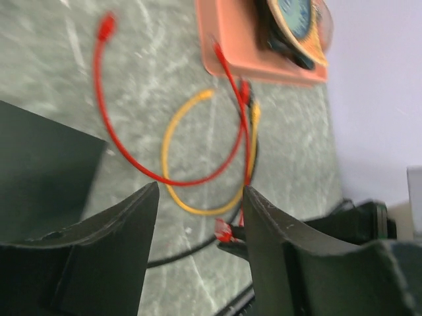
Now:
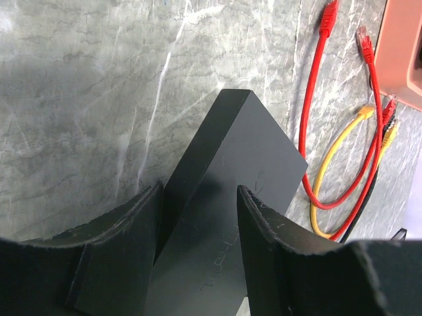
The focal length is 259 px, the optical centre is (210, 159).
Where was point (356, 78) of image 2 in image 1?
[183, 68]
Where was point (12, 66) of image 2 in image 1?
out of view
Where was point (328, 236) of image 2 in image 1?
[212, 213]
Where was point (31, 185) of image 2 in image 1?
out of view
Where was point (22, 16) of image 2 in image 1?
out of view
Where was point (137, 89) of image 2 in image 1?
out of view
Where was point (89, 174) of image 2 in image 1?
out of view
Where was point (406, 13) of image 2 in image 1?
[208, 9]
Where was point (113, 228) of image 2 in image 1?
on the gripper
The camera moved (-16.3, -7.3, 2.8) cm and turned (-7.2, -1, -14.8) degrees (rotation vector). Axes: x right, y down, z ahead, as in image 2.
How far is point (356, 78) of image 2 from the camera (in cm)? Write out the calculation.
Same point in image 1: (183, 68)
Lens distortion: small
Without the rotation = (183, 68) rotated by (7.2, 1, 14.8) degrees = (216, 26)
Shift in x = 216 − 356 = -140 px
Pixels from centre = 216 − 210 = 6 px
Depth = (focal length × move right − pixels from centre × move ahead) ÷ shift = (259 × (-16.3) − 6 × 2.8) ÷ (-140) = (-4221.7 − 16.8) ÷ (-140) = -4238.5 ÷ (-140) = 30.3 cm
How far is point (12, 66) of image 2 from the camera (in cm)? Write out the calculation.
Same point in image 1: out of view, so can't triangulate
Depth ≈ 9.8 cm
